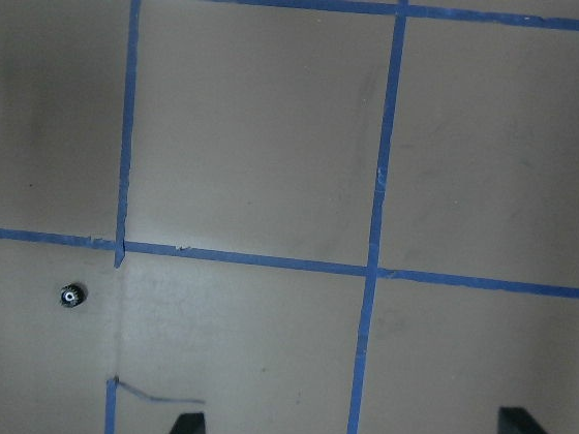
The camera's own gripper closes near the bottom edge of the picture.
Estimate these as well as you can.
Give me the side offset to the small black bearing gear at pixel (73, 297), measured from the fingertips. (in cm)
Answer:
It comes to 24.8 centimeters left.
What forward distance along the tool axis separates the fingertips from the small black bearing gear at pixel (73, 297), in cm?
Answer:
Around 31.0 centimeters forward.
